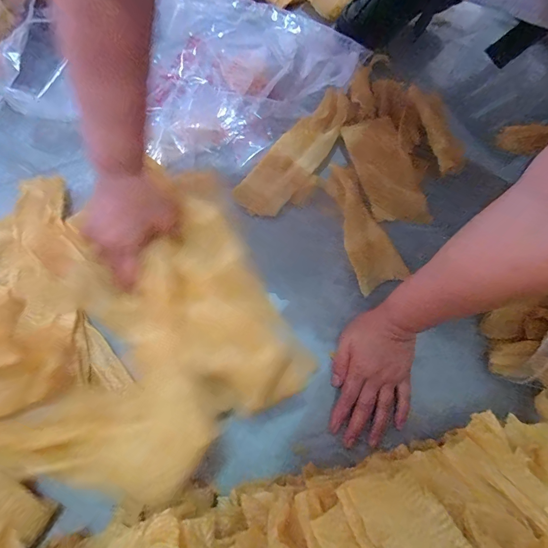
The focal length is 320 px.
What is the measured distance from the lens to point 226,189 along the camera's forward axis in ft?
1.53

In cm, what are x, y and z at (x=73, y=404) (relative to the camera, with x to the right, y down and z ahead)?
(-22.8, 14.9, 36.7)

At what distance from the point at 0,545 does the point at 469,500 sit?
36.3 cm

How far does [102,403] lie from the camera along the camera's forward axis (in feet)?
1.23

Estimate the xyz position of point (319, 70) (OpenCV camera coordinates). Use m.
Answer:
(0.080, -0.359, 0.570)

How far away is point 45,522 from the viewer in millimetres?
354

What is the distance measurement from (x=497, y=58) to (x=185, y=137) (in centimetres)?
43.6

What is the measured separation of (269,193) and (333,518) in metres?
0.39

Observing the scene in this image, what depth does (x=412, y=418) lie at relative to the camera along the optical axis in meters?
0.42

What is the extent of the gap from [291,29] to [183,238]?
47.9 cm

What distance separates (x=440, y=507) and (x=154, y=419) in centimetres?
26.4

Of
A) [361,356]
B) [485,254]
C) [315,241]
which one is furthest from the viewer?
[315,241]

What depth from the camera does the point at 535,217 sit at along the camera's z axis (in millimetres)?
248

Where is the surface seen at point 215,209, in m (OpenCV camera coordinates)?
(-0.075, -0.083, 0.413)

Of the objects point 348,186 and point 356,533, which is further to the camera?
point 348,186

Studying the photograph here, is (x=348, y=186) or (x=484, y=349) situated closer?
(x=484, y=349)

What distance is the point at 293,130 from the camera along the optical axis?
513 mm

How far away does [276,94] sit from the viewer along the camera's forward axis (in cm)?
54.9

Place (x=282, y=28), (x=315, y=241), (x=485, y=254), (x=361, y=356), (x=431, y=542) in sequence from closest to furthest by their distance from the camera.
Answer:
(x=431, y=542) → (x=485, y=254) → (x=361, y=356) → (x=315, y=241) → (x=282, y=28)

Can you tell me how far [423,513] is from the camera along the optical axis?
24.3 cm

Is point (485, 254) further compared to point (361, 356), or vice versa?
point (361, 356)

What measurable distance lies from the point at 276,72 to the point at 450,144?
1.017 ft

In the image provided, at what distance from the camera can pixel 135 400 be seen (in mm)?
372
